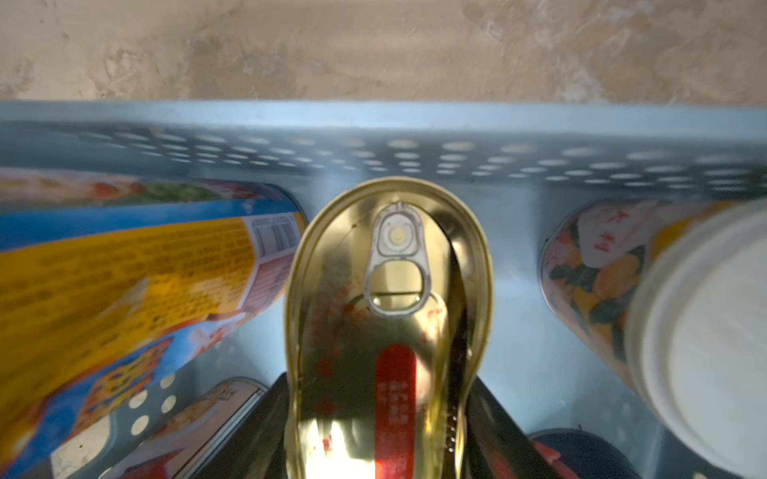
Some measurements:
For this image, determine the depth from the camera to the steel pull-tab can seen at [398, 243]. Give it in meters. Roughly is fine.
The range from the camera to the steel pull-tab can seen at [398, 243] is 0.08 meters.

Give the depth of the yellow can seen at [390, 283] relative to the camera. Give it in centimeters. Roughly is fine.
The yellow can seen at [390, 283] is at a depth of 8 centimeters.

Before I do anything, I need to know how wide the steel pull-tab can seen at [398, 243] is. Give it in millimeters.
From the image, the width of the steel pull-tab can seen at [398, 243] is estimated at 17 millimeters.

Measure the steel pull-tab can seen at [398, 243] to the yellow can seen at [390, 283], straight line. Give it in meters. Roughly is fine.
The Euclidean distance from the steel pull-tab can seen at [398, 243] to the yellow can seen at [390, 283] measures 0.01 meters.

